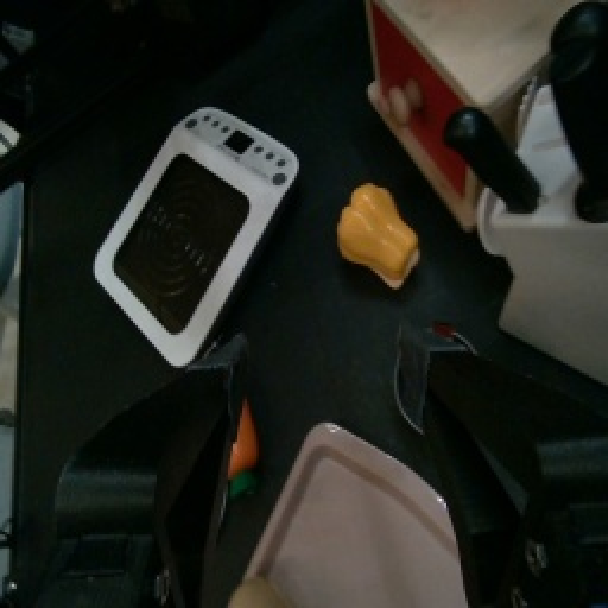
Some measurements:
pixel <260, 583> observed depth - 24.8 centimeters
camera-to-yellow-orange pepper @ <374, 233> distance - 28.0 centimeters
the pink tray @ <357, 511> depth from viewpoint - 26.7 centimeters
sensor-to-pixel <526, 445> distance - 7.5 centimeters
